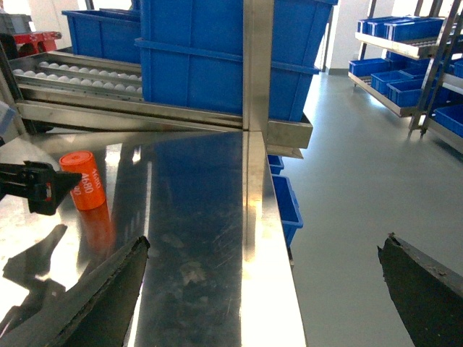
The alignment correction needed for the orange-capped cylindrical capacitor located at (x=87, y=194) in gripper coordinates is 24 cm left and 18 cm down.
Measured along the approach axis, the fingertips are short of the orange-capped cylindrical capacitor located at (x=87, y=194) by 30 cm.
